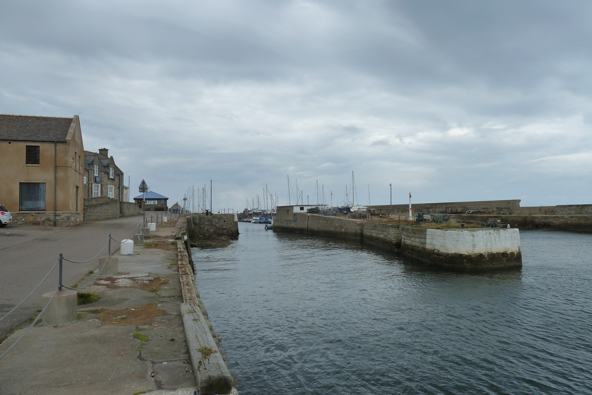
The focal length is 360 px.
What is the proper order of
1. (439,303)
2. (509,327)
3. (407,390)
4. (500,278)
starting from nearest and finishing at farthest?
1. (407,390)
2. (509,327)
3. (439,303)
4. (500,278)

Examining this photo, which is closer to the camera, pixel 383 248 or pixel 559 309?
pixel 559 309

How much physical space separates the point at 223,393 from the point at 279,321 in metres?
7.78

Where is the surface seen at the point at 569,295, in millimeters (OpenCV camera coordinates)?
(11087, 3956, 14773)

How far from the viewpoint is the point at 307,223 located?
56.0 metres

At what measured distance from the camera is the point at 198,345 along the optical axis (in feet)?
16.7

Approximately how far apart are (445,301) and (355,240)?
24895mm

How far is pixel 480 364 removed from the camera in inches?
343

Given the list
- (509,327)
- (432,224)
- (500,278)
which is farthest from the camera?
(432,224)

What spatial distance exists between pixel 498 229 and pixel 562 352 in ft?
43.4

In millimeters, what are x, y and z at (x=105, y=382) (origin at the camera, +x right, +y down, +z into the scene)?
(-2278, 2219, 4371)

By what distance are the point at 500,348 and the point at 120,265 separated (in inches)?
465

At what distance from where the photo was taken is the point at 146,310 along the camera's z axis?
7305 mm

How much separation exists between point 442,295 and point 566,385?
289 inches

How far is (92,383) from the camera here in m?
4.32

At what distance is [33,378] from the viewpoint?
14.5 feet

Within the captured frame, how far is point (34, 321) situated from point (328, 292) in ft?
39.2

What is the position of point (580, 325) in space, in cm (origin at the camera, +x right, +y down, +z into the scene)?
(881, 395, 1128)

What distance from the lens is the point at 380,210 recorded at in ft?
205

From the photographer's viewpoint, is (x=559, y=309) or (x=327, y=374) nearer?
(x=327, y=374)

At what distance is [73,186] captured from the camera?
28.4 metres

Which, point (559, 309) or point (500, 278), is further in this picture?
point (500, 278)

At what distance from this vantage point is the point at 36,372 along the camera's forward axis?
4.57 metres
